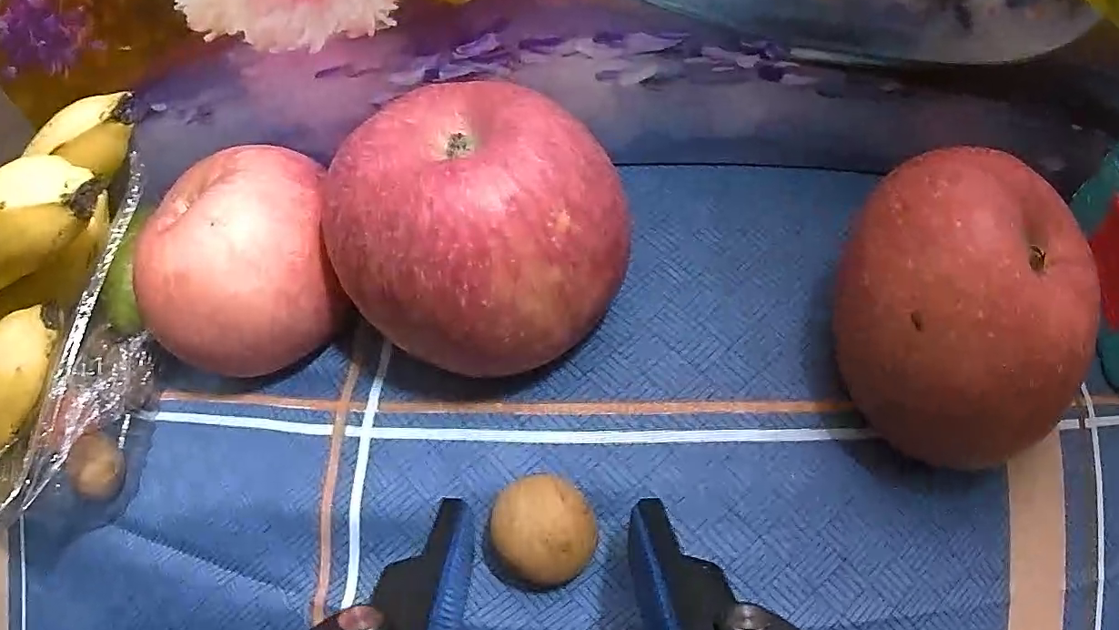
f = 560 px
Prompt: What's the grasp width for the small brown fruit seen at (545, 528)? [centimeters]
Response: roughly 2.4 cm

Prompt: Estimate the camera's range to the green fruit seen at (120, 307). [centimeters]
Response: Somewhere near 14.9 cm.

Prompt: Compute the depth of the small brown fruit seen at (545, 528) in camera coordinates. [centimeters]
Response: It's roughly 12.1 cm from the lens.

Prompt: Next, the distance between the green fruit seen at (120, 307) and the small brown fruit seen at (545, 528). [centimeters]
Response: Roughly 15.8 cm in a straight line.

